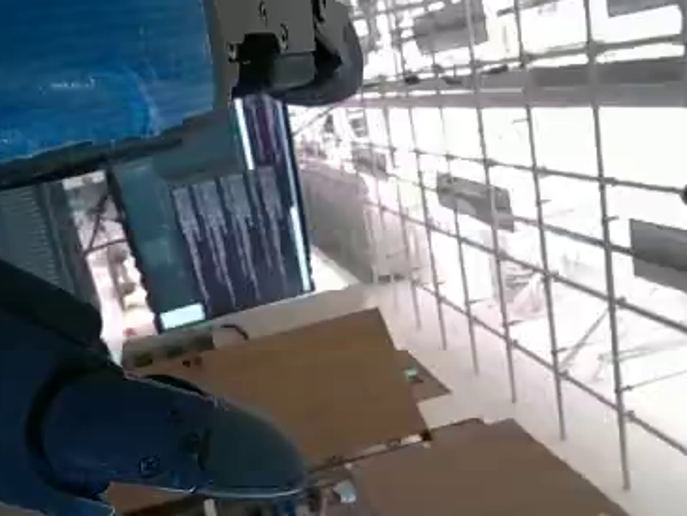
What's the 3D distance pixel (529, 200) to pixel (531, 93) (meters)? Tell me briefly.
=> Close to 0.58 m.
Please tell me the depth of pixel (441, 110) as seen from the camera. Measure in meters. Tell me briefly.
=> 4.51 m or so.
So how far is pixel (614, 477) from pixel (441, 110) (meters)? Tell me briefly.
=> 2.24 m or so.
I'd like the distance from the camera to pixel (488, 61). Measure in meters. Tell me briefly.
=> It's roughly 4.04 m from the lens.
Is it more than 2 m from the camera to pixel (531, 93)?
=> yes
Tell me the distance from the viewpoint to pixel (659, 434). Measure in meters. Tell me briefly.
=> Maybe 3.37 m.
